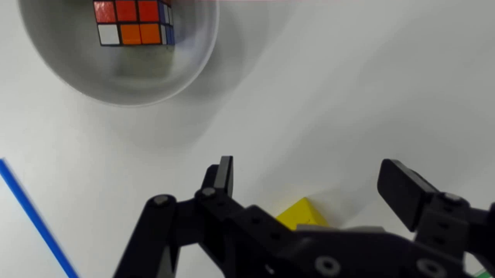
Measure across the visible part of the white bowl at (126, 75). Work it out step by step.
Physical span ≈ 13.9 cm
Opposite edges: (39, 53), (211, 53)
Apparent span = 211 - 39 = 172 px
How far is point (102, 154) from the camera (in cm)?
32.9
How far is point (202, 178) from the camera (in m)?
0.340
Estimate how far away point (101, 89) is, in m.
0.248
